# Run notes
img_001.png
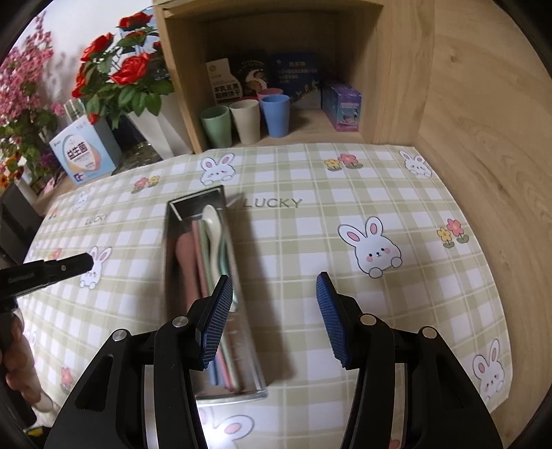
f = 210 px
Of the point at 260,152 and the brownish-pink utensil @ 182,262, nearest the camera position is the brownish-pink utensil @ 182,262.
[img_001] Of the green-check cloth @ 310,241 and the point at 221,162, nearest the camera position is the green-check cloth @ 310,241.
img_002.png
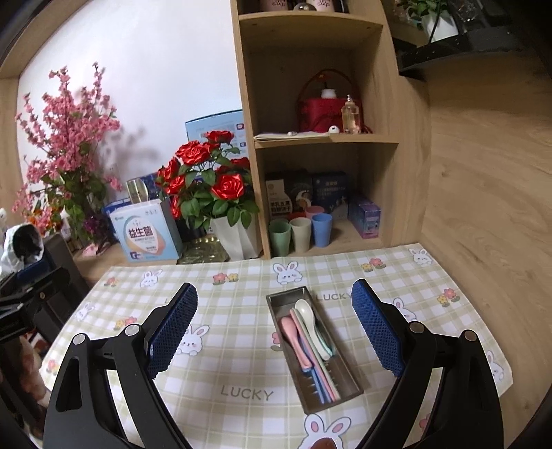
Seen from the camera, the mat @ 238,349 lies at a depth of 386mm.
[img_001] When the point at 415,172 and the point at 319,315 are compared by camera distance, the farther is the point at 415,172.
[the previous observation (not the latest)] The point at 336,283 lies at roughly 245mm from the camera.
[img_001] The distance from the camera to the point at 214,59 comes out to 452mm.
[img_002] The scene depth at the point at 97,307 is 490mm.
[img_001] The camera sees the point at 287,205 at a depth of 333mm.
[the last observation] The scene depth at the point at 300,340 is 378mm.
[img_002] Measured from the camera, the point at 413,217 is 594mm away.
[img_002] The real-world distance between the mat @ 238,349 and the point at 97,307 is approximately 517mm.
